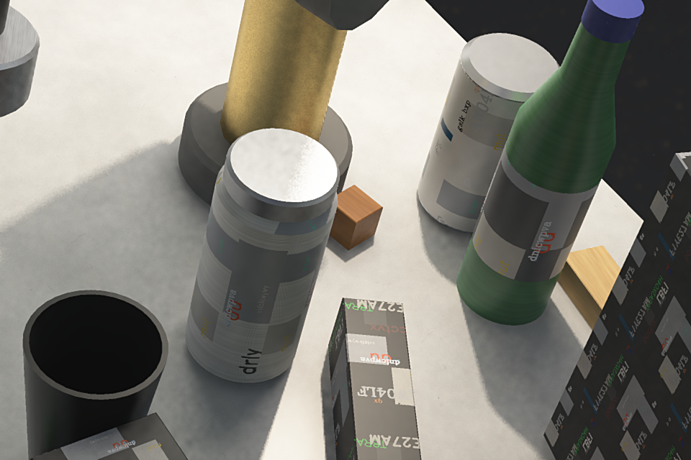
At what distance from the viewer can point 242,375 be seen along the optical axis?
0.910 meters

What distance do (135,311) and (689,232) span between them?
278 millimetres

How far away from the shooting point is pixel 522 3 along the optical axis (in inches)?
110.81

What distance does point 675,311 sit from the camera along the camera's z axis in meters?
0.800

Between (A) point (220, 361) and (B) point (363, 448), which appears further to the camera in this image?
(A) point (220, 361)

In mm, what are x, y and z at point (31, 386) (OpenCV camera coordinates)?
(-152, 76, 774)

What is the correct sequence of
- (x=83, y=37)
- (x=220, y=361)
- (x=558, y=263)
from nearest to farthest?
(x=220, y=361)
(x=558, y=263)
(x=83, y=37)

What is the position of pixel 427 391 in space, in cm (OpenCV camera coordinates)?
(4.9, 9.6, 94.8)

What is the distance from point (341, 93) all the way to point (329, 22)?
22.0 centimetres

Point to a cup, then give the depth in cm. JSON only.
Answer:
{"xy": [88, 361], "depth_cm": 83.2}

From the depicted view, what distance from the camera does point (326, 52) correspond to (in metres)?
0.956

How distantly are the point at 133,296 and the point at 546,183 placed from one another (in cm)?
25.3

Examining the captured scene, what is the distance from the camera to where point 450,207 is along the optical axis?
1.038m

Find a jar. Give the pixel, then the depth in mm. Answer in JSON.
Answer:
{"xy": [261, 254], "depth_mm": 843}

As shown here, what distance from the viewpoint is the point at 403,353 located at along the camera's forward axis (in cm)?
90.5

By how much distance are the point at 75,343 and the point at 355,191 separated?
26.1cm

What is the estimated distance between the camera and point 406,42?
119.1 cm

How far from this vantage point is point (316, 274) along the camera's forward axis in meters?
0.880

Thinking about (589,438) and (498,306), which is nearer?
(589,438)
